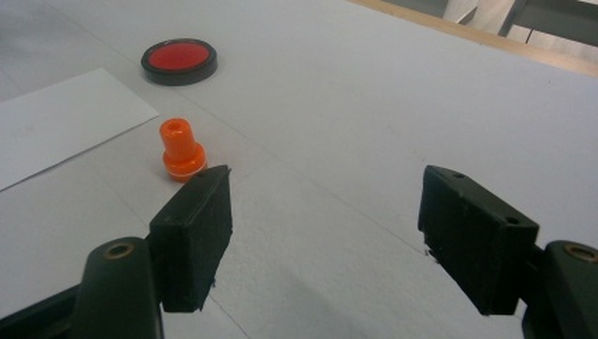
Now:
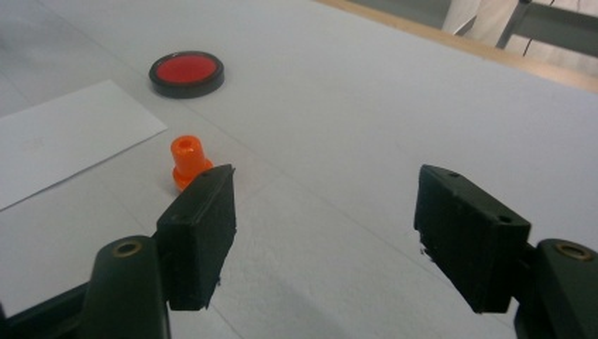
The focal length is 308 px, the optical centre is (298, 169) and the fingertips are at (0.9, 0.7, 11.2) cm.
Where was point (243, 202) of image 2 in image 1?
[236, 187]
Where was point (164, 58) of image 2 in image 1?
[156, 46]
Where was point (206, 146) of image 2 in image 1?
[197, 130]
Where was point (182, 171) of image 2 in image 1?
[172, 155]
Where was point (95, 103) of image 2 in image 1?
[86, 91]
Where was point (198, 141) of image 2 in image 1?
[187, 124]
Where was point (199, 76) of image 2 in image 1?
[192, 63]
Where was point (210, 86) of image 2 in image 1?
[203, 74]
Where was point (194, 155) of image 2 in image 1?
[183, 138]
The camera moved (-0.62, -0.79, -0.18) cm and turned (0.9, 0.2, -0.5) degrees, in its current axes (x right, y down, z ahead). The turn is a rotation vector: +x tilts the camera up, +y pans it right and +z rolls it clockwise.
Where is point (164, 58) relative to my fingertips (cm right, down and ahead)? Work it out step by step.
In image 1: (156, 46)
Lens distortion: small
Without the rotation = (156, 46) rotated by (-0.9, -0.2, 0.5) degrees = (157, 50)
Parallax in y = 50 - 58 = -8 px, too small to triangulate
Depth ~ 30.4 cm
Right of the camera ~ -13.4 cm
Down from the camera ~ -11.0 cm
From the fingertips = (right, down, depth) - fingertips = (-13.4, -11.0, 30.4) - (0.9, 0.7, 11.2) = (-14.3, -11.7, 19.2) cm
Is that point where the fingertips would close? no
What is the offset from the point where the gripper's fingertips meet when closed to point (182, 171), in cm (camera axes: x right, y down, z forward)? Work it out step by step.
In image 1: (172, 155)
Lens distortion: small, but the parallax is too slight for a reliable depth
Depth ~ 18.8 cm
Right of the camera = (x - centre x) * depth / focal length = (182 - 298) * 18.8 / 308 = -7.1 cm
Down from the camera = (y - centre y) * depth / focal length = (171 - 169) * 18.8 / 308 = 0.1 cm
From the fingertips = (right, down, depth) - fingertips = (-7.1, 0.1, 18.8) - (0.9, 0.7, 11.2) = (-8.0, -0.6, 7.6) cm
Is that point where the fingertips would close? no
